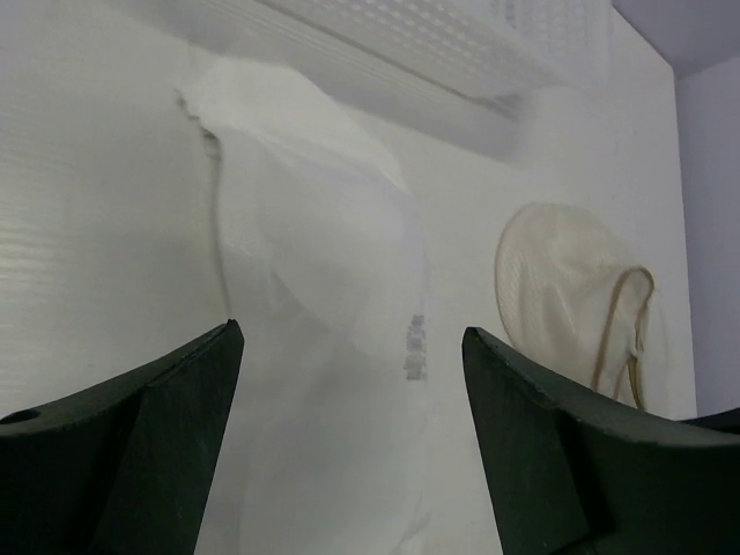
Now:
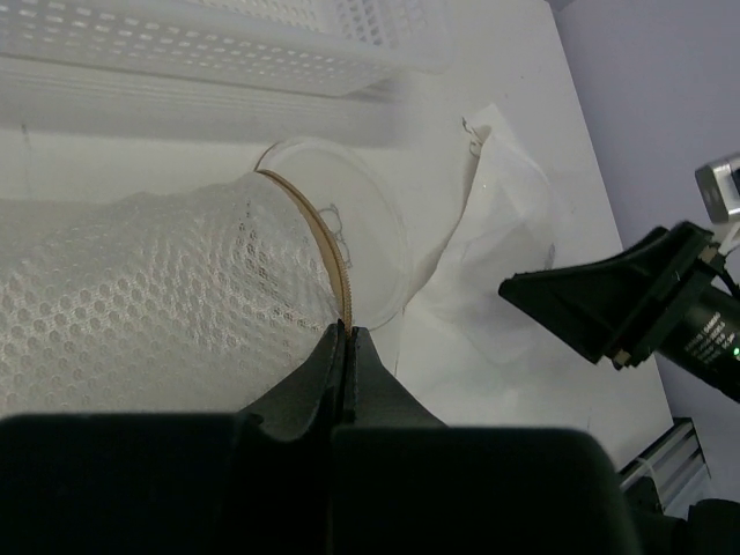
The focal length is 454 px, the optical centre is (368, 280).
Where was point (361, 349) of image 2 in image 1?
on the gripper
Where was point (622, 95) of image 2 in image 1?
[728, 177]
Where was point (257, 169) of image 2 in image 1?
[384, 144]
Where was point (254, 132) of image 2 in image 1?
[390, 109]
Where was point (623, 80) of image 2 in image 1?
[734, 163]
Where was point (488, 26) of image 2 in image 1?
[616, 74]
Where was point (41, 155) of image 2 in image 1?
[200, 70]
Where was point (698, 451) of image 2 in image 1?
out of view
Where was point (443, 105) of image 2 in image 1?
[560, 137]
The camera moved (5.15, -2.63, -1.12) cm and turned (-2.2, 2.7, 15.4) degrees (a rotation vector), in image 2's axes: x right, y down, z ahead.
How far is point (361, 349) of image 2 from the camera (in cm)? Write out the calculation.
In image 1: it moves with the camera, so can't triangulate
Estimated depth ≈ 11.8 cm
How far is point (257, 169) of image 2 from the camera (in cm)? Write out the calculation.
In image 1: (384, 144)
Lens distortion: small
With the camera's turn undone = (384, 144) rotated by (2.2, -2.7, -15.4) degrees = (323, 128)
Parallax in x = 323 − 257 = 66 px
Pixels from centre = 323 − 368 = -45 px
Depth = (focal length × move right − pixels from centre × move ahead) ÷ parallax = (454 × 5.15 − (-45) × (-1.12)) ÷ 66 = (2338.1 − 50.4) ÷ 66 = 2287.7 ÷ 66 = 34.7 cm
